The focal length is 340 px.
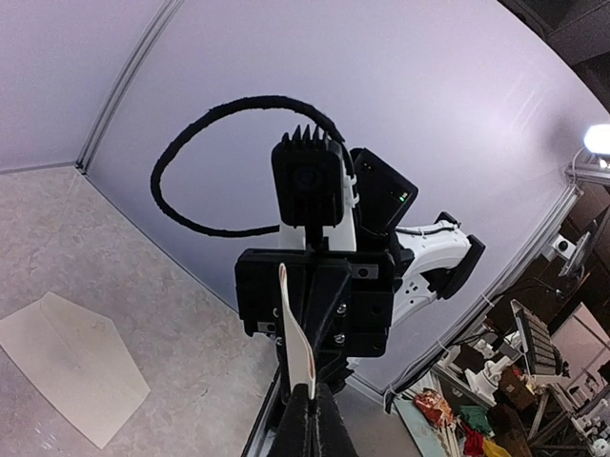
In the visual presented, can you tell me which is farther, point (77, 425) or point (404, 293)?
point (404, 293)

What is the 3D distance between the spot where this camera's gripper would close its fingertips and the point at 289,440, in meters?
0.031

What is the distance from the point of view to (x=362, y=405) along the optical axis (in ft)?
2.311

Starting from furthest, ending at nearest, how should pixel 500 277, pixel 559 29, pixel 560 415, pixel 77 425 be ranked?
pixel 560 415 → pixel 559 29 → pixel 500 277 → pixel 77 425

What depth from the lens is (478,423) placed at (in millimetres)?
2215

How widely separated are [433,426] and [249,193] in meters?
0.785

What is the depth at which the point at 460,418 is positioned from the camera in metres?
2.236

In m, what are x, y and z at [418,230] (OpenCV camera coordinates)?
(0.143, 0.002, 0.411)

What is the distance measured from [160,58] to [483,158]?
788 mm

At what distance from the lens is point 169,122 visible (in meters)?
0.735

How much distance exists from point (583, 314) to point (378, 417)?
13.108 ft

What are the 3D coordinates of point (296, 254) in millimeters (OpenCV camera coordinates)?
(-6, 16, 210)

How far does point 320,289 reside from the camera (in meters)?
0.177

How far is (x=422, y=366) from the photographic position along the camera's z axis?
74.3 centimetres

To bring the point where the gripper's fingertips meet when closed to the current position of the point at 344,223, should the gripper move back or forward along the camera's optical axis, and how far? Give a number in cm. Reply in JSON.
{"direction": "forward", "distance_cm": 11.1}

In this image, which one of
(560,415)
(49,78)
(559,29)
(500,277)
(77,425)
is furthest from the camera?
(560,415)

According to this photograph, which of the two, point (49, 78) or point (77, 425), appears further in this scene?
point (49, 78)

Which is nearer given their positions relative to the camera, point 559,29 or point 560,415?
point 559,29

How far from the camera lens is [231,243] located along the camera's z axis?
768 mm

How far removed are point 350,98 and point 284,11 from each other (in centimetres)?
25.4

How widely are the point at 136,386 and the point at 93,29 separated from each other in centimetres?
68.7

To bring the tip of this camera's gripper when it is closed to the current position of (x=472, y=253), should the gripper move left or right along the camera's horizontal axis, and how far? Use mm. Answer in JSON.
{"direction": "right", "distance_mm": 263}

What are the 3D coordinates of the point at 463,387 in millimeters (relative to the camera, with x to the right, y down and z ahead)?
(609, 613, 1104)

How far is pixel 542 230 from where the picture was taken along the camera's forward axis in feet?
2.079

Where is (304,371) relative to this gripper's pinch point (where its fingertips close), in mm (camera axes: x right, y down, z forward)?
(-2, -5, 7)

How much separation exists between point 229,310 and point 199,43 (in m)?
0.622

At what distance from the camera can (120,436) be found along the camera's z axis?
32.4cm
